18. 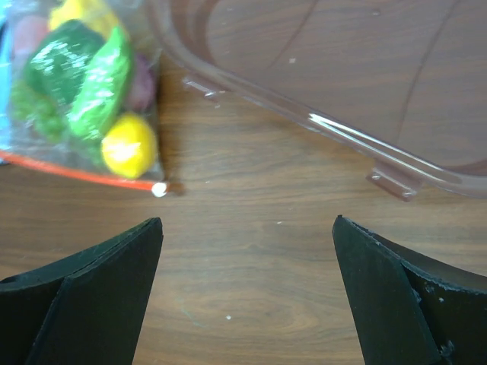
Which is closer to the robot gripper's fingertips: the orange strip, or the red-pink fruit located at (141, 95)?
red-pink fruit
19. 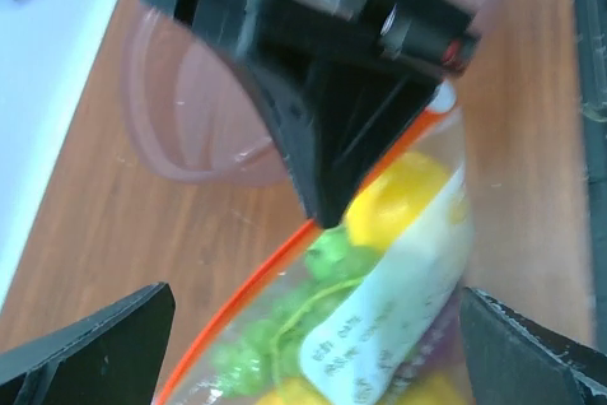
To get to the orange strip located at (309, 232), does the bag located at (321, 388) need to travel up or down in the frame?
up
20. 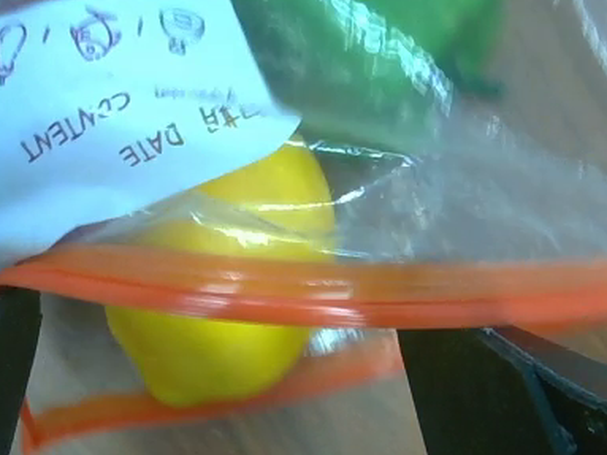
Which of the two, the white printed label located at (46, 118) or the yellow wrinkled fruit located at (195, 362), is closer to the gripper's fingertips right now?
yellow wrinkled fruit
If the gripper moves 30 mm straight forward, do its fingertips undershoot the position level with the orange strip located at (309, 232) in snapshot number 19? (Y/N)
Y.
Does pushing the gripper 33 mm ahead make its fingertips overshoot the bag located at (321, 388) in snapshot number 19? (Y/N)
Y.
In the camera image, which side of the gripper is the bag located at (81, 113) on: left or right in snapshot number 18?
left
